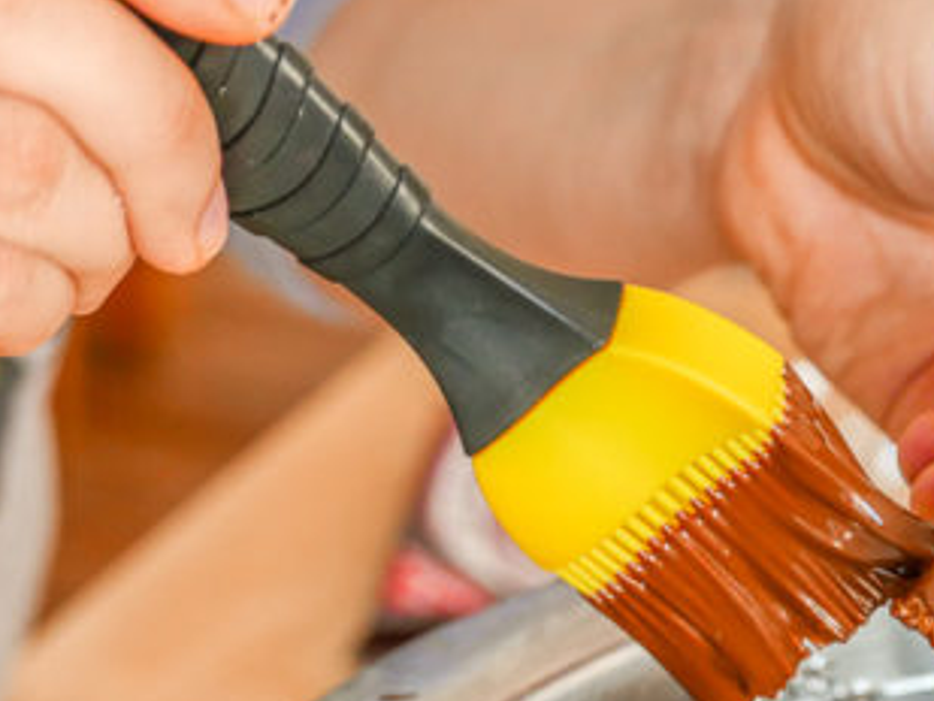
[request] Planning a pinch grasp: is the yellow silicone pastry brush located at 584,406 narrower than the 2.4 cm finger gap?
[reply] no
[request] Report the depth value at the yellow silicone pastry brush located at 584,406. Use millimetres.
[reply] 506
